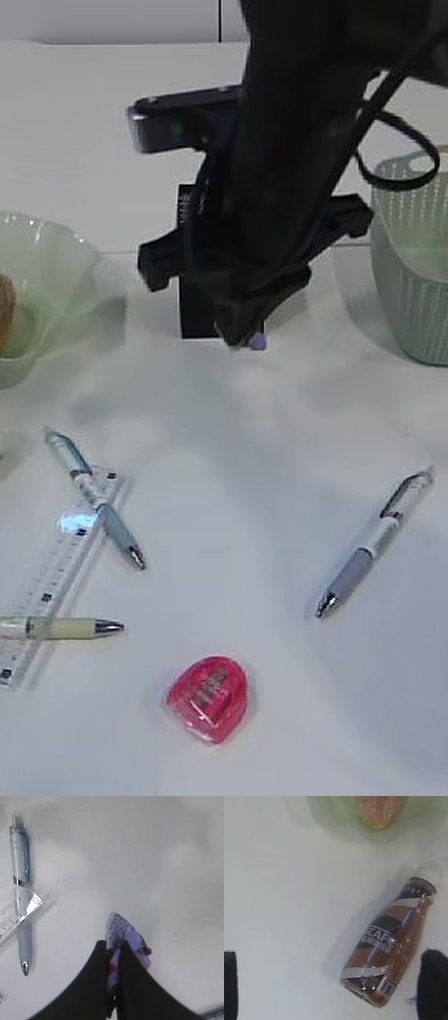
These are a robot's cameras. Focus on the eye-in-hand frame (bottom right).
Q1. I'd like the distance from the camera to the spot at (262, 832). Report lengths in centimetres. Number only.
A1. 51.7

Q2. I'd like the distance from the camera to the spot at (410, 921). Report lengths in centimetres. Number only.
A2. 44.7

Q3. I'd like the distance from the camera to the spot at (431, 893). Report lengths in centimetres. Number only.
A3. 46.8

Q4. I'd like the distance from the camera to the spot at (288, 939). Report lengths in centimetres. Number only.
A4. 48.8

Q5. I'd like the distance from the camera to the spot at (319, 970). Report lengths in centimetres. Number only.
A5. 48.1

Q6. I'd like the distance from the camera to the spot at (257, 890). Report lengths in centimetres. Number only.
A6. 50.0

